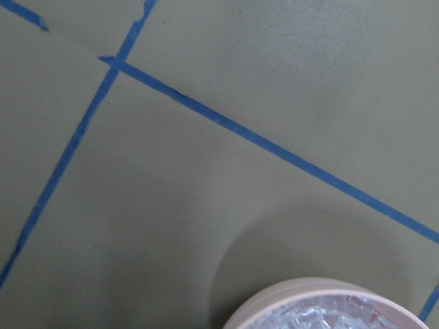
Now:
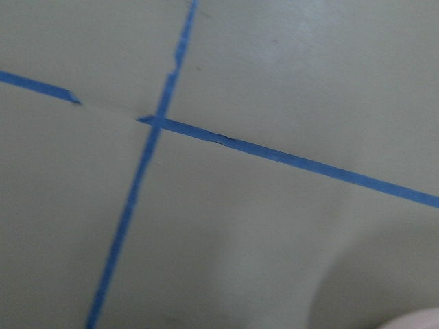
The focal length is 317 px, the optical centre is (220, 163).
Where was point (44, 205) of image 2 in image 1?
out of view
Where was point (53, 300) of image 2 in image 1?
out of view
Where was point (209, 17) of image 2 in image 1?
out of view
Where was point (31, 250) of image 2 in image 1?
out of view
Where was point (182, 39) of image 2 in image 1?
out of view
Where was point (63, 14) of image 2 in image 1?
out of view
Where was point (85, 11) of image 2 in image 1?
out of view
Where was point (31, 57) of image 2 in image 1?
out of view
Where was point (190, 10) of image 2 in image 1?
out of view
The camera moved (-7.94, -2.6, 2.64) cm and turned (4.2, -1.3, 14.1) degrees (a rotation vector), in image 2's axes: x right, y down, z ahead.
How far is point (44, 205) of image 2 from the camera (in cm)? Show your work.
In image 1: out of view, so can't triangulate
Depth ≈ 28.8 cm
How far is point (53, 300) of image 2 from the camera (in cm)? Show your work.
In image 1: out of view, so can't triangulate
Depth ≈ 28.8 cm
